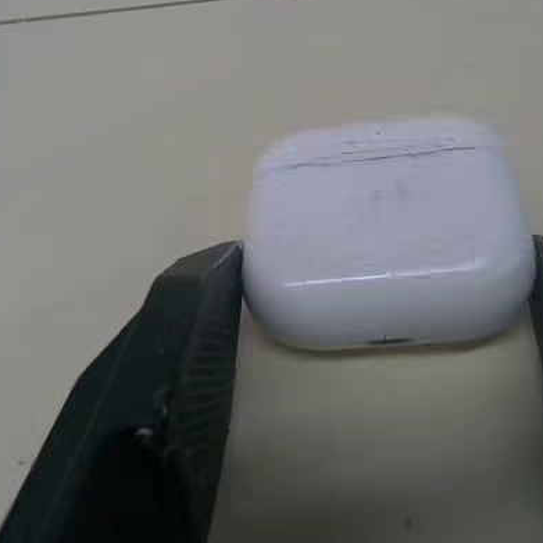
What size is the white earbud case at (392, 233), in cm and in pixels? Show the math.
Actual size ≈ 4.7 cm
Edges: (245, 241), (525, 227)
Size in pixels = √((525 − 245)² + (241 − 227)²) = 280 px
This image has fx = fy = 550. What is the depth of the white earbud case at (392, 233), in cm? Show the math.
Distance from the camera = focal length × actual size ÷ size in pixels = 550 × 4.7 ÷ 280 = 9.2 cm
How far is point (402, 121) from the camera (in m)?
0.107
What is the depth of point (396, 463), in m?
0.088
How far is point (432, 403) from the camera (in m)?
0.094
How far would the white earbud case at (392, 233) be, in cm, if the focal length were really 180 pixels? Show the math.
Distance from the camera = focal length × actual size ÷ size in pixels = 180 × 4.7 ÷ 280 = 3.0 cm
